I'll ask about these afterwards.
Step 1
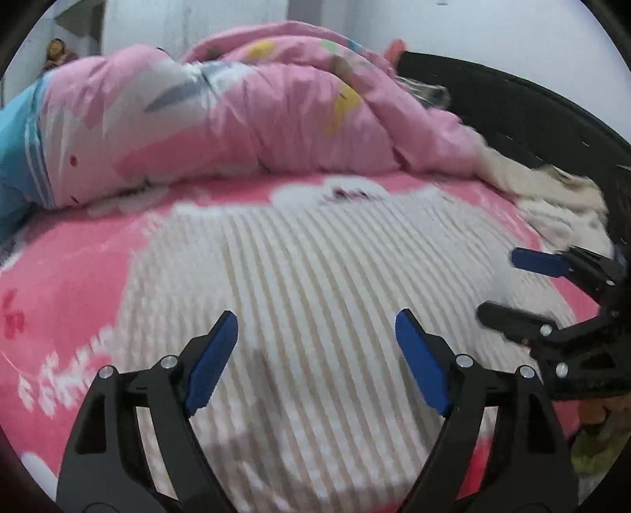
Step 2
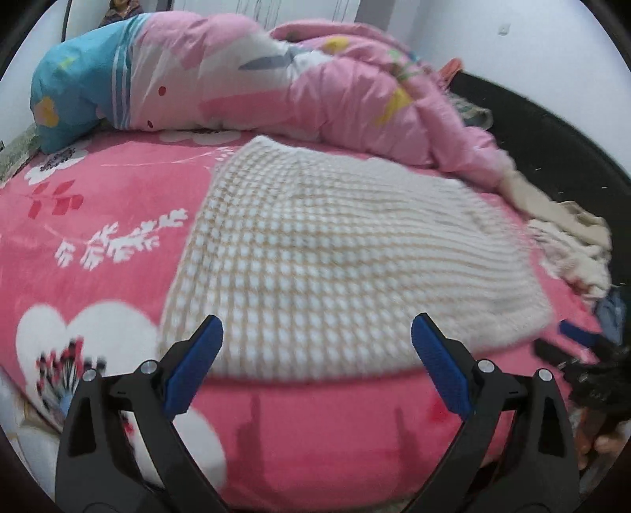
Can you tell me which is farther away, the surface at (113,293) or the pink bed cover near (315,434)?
surface at (113,293)
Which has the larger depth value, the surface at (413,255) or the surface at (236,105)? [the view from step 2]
surface at (236,105)
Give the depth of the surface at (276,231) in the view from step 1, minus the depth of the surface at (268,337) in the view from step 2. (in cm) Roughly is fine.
5
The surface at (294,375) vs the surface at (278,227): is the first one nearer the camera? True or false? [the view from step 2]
true
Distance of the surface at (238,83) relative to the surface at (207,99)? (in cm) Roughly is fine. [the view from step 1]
6
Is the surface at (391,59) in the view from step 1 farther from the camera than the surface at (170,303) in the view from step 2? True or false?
true
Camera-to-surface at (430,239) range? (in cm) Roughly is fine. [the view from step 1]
22
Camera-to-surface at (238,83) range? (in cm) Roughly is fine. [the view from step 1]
29
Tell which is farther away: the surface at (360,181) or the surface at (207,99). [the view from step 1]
surface at (360,181)
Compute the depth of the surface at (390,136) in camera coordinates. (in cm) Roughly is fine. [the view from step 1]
42
